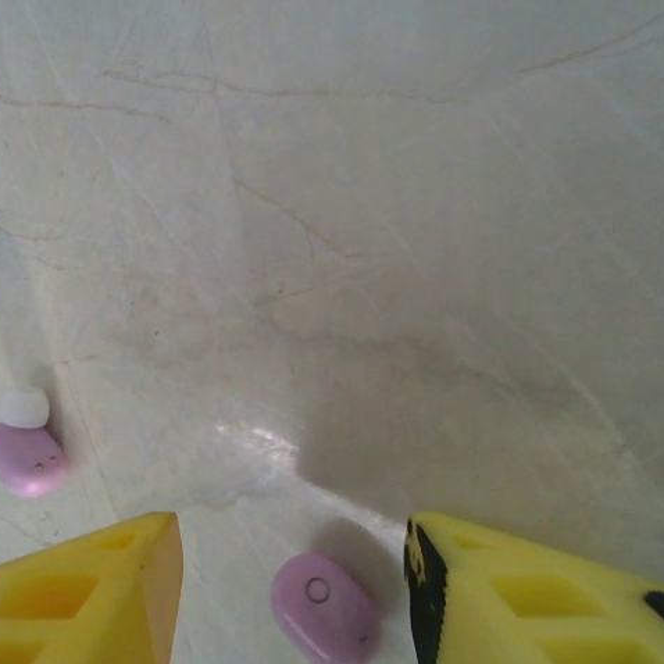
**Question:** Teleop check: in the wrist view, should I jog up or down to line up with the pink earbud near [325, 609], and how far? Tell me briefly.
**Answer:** Target offset 1.4 centimetres down.

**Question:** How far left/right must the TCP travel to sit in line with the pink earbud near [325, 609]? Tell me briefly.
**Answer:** My estimate is 0.6 centimetres right.

